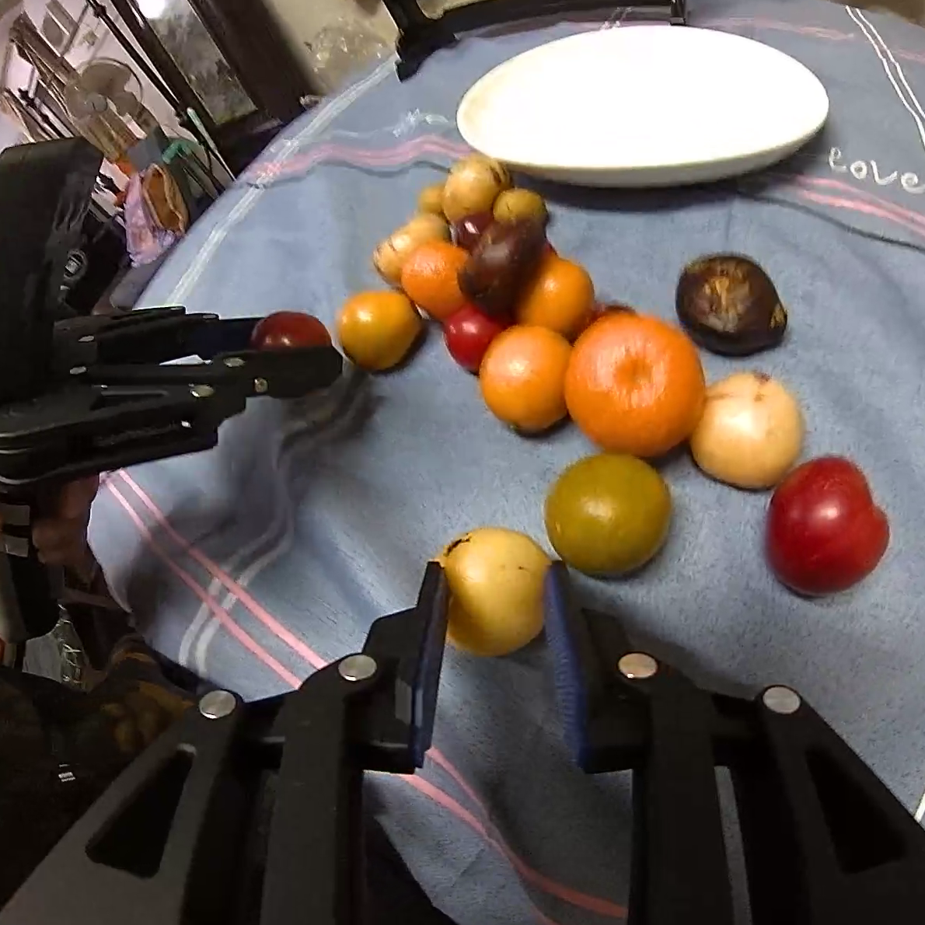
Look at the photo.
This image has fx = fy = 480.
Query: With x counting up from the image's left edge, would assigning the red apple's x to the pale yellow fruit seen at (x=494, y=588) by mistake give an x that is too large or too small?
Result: too large
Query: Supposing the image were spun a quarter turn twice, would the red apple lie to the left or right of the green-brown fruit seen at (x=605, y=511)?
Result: left
